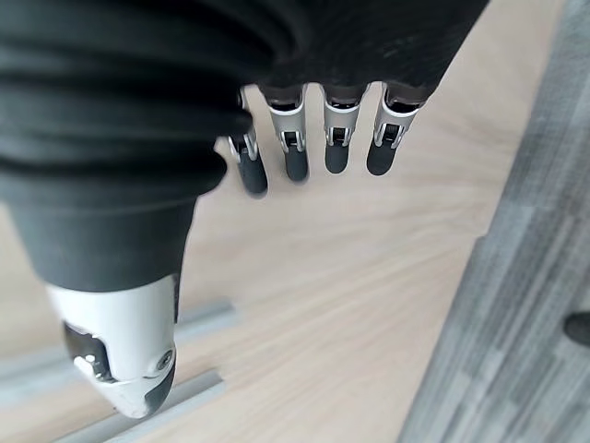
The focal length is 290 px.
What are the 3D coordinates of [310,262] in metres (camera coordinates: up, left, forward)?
(-0.028, -0.031, 0.310)

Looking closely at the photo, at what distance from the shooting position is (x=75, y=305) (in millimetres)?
67

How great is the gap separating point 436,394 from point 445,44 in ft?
2.84

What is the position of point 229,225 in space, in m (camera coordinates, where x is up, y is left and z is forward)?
(0.009, 0.042, 0.232)

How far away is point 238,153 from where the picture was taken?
19.4cm

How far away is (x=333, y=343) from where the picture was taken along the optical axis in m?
0.40

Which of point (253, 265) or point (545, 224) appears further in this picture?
point (545, 224)

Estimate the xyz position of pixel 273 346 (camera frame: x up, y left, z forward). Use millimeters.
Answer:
(-121, 8, 321)

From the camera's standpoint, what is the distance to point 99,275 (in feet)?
0.21

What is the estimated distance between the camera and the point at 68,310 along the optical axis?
0.224ft

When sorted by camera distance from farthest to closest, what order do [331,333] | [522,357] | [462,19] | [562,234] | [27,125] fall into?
1. [522,357]
2. [562,234]
3. [331,333]
4. [462,19]
5. [27,125]

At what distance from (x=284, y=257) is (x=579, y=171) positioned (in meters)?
0.57

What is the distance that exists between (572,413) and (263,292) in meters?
0.69

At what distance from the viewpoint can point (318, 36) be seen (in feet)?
0.22

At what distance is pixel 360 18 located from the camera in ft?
0.21

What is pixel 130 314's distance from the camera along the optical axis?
71 mm

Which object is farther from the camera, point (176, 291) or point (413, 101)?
point (413, 101)

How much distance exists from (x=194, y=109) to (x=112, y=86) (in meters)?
0.01

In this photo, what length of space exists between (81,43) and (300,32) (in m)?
0.04

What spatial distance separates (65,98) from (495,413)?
2.904 ft

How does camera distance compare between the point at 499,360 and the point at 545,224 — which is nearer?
the point at 545,224

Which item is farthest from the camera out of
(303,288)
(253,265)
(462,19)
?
(303,288)

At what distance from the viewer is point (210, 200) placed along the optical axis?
214mm
